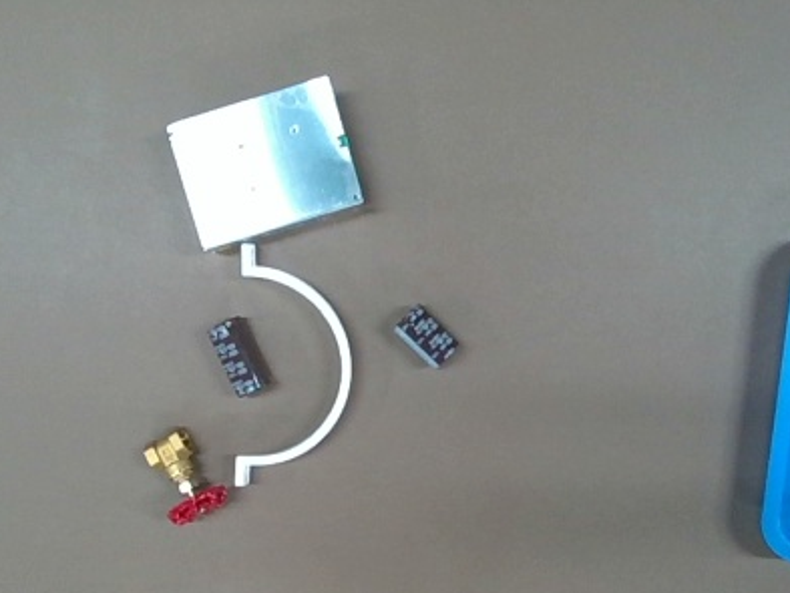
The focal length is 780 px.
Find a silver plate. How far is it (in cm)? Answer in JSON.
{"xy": [266, 161], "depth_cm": 59.4}
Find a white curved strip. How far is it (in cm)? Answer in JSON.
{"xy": [252, 270], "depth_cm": 62.4}
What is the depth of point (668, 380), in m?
0.64
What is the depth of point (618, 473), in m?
0.66
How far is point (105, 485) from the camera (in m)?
0.67
